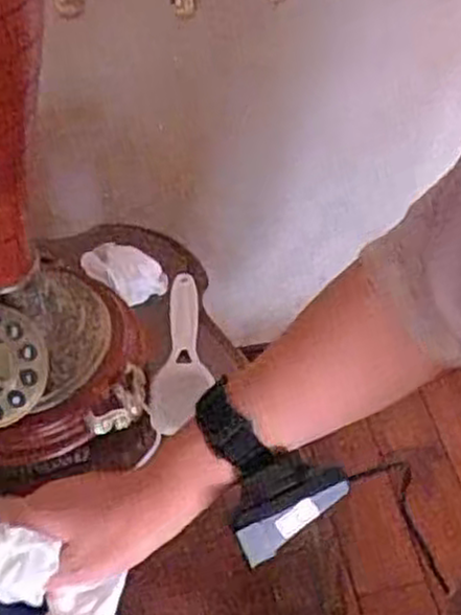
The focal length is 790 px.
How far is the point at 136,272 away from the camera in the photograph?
2.311ft

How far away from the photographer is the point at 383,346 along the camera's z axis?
1.416 feet

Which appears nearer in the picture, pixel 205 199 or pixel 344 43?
pixel 344 43

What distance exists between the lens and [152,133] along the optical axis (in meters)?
1.044

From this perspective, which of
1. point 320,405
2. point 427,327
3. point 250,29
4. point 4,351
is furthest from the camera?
point 250,29

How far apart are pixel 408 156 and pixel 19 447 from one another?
89.6 cm

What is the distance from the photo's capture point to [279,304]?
1.416 metres

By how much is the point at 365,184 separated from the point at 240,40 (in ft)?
1.347

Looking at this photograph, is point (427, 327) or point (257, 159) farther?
point (257, 159)

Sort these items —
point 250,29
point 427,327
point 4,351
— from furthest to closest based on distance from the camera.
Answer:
1. point 250,29
2. point 4,351
3. point 427,327

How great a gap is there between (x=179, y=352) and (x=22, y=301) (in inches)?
5.99

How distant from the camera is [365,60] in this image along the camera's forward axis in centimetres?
108.1

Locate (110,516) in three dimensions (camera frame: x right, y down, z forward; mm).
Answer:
(-70, 122, 457)

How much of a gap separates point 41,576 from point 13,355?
0.147 metres

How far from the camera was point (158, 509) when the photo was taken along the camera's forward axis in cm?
45.6

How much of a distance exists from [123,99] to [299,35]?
23.2 cm

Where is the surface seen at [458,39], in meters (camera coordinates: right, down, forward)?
(0.326, -0.382, 1.125)

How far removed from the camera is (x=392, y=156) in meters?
1.263

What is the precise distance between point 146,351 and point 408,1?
0.649 metres

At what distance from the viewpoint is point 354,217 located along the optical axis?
1.328 m

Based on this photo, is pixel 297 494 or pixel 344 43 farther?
pixel 344 43

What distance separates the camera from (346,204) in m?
1.304

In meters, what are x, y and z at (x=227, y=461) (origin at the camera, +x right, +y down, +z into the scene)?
(-0.002, 0.089, 0.449)
